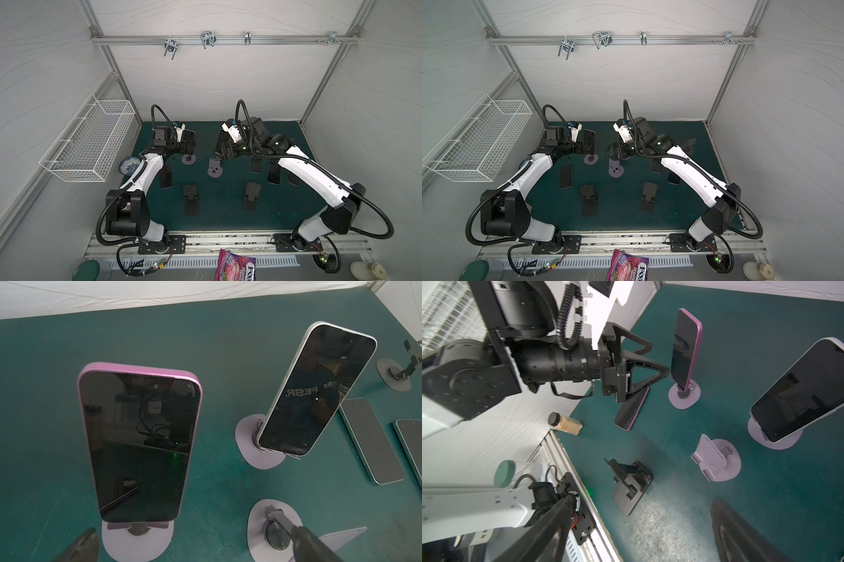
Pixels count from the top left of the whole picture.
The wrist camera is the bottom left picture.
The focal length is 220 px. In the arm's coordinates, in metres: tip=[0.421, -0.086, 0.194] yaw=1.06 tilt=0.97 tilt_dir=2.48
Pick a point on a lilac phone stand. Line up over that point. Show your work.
Lilac phone stand: pixel (137, 544)
Going straight down, the gripper lands at: (162, 539)
Offset right in the picture ≈ -0.028 m
Offset up in the picture ≈ -0.004 m
Picture right, in the arm's axes = (cos(yaw), sin(yaw)) = (cos(1.06), sin(1.06)) = (0.489, 0.872)
Picture up, in the arm's axes = (-sin(yaw), cos(yaw)) = (-0.872, 0.489)
Move = offset right · picture right + offset up · picture up = -0.028 · (0.489, 0.872) + (-0.004) · (-0.872, 0.489) = (-0.010, -0.026) m
New position = tip + move = (0.421, -0.086) + (-0.010, -0.026) = (0.411, -0.112) m
Length of the move = √((-0.010)² + (-0.026)²) = 0.028 m
Lined up before the move (within 0.02 m)? 0.028 ≥ 0.02, so no
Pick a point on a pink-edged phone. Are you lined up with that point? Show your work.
Pink-edged phone: pixel (139, 443)
Going straight down, the gripper lands at: (162, 539)
Offset right in the picture ≈ -0.031 m
Offset up in the picture ≈ 0.054 m
Picture right, in the arm's axes = (cos(yaw), sin(yaw)) = (cos(1.06), sin(1.06)) = (0.489, 0.872)
Picture up, in the arm's axes = (-sin(yaw), cos(yaw)) = (-0.872, 0.489)
Move = offset right · picture right + offset up · picture up = -0.031 · (0.489, 0.872) + 0.054 · (-0.872, 0.489) = (-0.062, -0.001) m
New position = tip + move = (0.421, -0.086) + (-0.062, -0.001) = (0.359, -0.087) m
Length of the move = √((-0.062)² + (-0.001)²) = 0.062 m
Lined up (within 0.02 m)? 0.062 ≥ 0.02, so no
